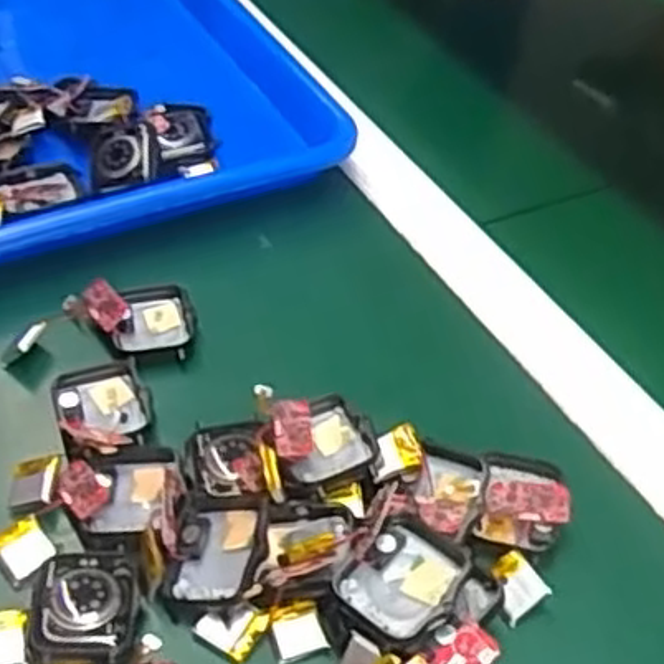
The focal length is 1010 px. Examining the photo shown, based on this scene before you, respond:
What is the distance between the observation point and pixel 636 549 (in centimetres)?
39.5

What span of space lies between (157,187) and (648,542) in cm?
27.4

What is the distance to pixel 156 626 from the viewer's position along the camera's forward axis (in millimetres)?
360

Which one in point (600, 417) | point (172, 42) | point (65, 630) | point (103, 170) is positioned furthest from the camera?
point (172, 42)

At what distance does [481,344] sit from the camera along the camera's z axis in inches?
18.90

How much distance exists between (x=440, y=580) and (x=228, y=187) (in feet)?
0.781

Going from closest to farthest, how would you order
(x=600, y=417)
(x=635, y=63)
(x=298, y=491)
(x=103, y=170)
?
(x=298, y=491), (x=600, y=417), (x=103, y=170), (x=635, y=63)

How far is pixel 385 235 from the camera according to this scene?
529mm

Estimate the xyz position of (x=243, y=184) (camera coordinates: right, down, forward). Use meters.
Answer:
(-0.045, -0.076, 0.512)

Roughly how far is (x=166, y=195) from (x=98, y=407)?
118 millimetres

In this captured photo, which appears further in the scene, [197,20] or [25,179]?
[197,20]

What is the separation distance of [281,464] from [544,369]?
5.56 inches

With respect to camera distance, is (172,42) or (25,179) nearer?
(25,179)

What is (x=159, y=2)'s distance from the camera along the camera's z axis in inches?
27.58

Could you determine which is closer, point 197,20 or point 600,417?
point 600,417

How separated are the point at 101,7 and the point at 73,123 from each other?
0.649ft

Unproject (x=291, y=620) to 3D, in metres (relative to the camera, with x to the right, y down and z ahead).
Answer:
(-0.014, 0.102, 0.361)

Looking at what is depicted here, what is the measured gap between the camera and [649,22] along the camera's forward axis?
1381 millimetres

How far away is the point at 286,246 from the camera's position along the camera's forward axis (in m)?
0.524

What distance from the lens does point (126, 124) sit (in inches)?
20.72

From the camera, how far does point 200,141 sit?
537 millimetres

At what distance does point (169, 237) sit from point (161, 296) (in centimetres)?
5.3

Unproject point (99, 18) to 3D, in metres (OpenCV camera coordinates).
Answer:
(-0.163, -0.219, 0.696)
